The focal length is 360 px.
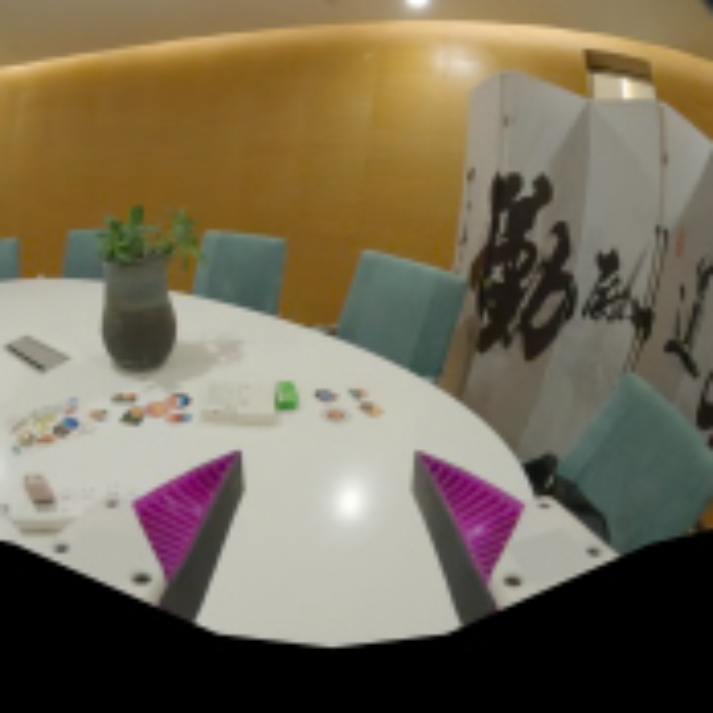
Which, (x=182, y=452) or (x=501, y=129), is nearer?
(x=182, y=452)

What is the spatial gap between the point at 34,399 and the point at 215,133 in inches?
106.71

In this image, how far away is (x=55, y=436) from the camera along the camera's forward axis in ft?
1.59

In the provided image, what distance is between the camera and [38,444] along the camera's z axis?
448 millimetres

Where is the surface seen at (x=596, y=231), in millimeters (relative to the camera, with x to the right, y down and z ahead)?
(1000, -479, 1160)

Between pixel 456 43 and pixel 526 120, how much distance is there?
1.56 m

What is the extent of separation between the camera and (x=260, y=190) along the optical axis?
102.37 inches

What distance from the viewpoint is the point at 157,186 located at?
2482 mm

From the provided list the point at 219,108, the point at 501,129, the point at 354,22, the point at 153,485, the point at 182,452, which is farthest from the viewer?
the point at 219,108

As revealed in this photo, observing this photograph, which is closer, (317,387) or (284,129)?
(317,387)

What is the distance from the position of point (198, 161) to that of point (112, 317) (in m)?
2.48

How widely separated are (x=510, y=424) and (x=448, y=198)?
1591 millimetres

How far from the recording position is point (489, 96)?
1.11 meters

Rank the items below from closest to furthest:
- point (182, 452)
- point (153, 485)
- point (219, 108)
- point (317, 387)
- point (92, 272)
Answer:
point (153, 485), point (182, 452), point (317, 387), point (92, 272), point (219, 108)

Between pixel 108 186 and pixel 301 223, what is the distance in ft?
5.97

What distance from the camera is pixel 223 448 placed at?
1.967 ft

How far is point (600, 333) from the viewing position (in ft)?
3.93

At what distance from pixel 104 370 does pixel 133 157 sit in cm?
267.4

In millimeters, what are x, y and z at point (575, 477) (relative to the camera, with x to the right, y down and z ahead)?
(566, 323, 755)

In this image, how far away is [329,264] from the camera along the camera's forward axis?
9.031 ft

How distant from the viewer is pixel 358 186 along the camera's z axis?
97.13 inches

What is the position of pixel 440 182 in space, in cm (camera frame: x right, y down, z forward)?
(61.5, -121.5, 228.3)

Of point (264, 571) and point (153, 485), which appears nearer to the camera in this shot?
point (264, 571)
